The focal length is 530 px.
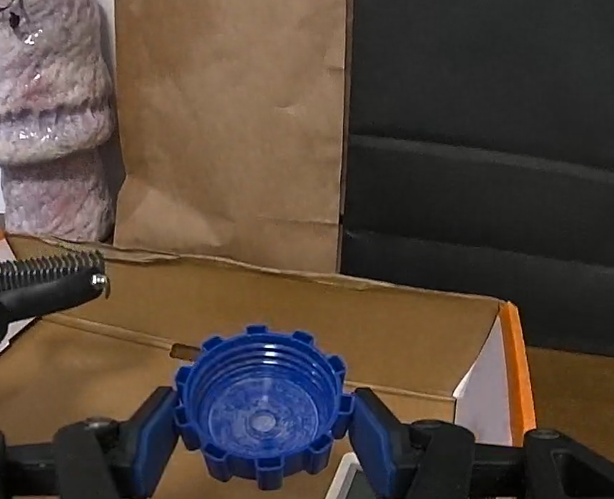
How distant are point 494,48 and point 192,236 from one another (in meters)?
0.27

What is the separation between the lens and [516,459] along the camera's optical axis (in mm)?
90

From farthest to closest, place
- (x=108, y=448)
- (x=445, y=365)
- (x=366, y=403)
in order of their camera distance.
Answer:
1. (x=445, y=365)
2. (x=366, y=403)
3. (x=108, y=448)

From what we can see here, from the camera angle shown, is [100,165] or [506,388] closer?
[506,388]

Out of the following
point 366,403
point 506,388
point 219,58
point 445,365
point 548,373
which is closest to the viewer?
point 366,403

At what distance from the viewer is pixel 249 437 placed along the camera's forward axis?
0.448 ft

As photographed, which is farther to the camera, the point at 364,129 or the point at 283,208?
the point at 283,208

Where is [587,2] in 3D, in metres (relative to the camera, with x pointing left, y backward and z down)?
(-0.166, -0.253, -0.144)

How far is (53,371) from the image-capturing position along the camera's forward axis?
11.66 inches

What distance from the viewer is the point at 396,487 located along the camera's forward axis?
3.72 inches

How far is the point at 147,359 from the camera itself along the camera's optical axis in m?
0.31

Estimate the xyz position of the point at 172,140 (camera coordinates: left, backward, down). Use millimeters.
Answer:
(107, -408, -88)

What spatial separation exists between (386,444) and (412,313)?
0.565 feet

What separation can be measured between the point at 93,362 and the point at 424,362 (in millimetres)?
201

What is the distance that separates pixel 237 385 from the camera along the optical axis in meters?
0.15

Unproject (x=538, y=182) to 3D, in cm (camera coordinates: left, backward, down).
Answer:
(-14.3, -30.3, -4.2)

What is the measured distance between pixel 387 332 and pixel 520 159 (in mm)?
134

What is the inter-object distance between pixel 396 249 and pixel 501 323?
11.2 centimetres

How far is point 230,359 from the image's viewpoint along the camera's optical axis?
0.15 m

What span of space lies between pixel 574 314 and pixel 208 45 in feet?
1.06

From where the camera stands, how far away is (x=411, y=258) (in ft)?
1.13

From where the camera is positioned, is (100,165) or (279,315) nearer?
(279,315)

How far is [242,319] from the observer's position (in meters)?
0.30
